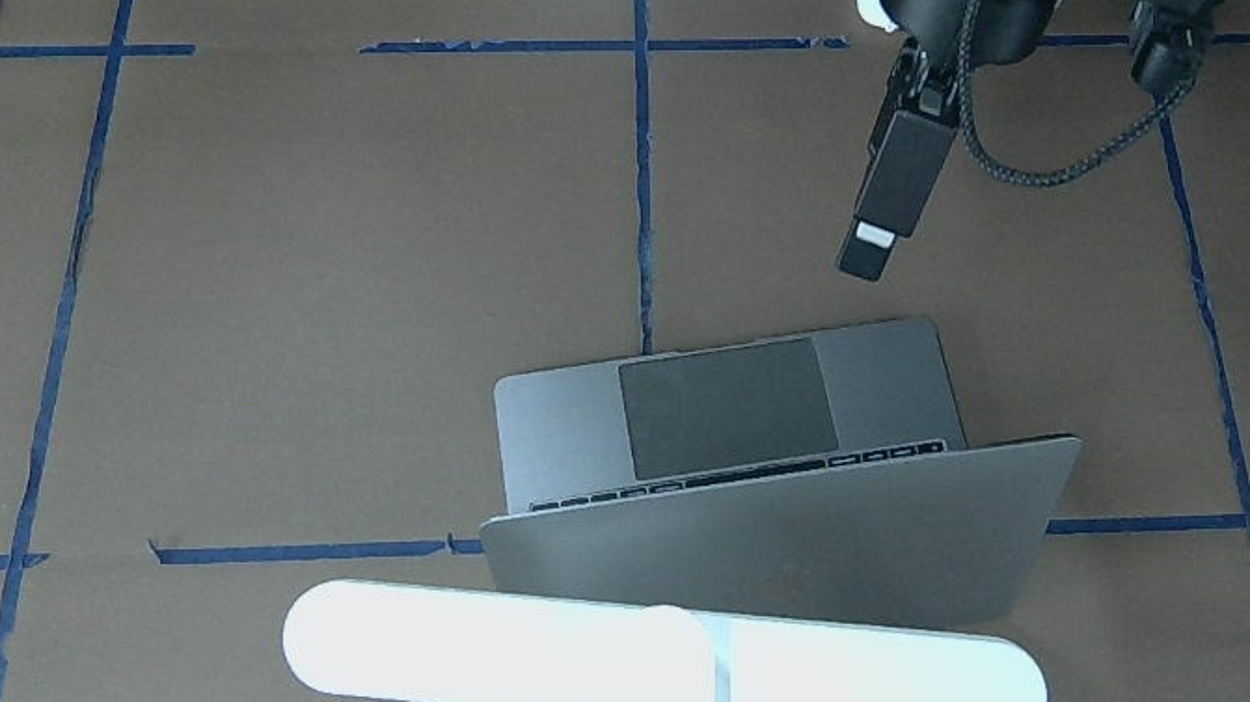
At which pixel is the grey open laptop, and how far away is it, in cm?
(826, 485), 64.1 cm
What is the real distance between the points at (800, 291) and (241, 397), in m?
0.389
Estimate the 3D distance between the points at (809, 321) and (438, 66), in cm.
35.0
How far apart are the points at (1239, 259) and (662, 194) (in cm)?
42.7
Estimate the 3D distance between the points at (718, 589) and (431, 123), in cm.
45.6
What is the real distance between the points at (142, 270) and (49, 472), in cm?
15.2
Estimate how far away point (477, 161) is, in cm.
95.3
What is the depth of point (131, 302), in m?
0.886
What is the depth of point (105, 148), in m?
0.933
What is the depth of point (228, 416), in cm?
85.7
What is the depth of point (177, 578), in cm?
81.3
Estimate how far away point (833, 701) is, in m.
0.463
